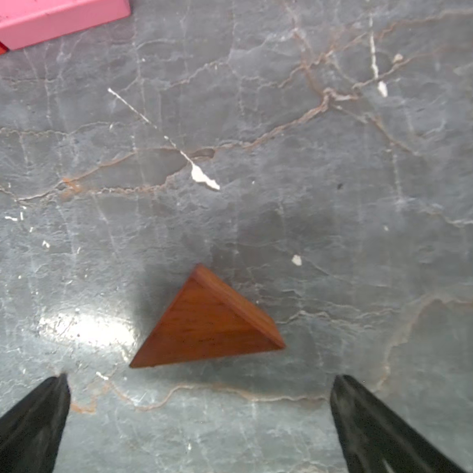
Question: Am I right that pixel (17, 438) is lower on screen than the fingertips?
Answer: Yes.

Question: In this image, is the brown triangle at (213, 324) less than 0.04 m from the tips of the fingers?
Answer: Yes.

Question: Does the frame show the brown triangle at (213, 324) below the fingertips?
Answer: No.

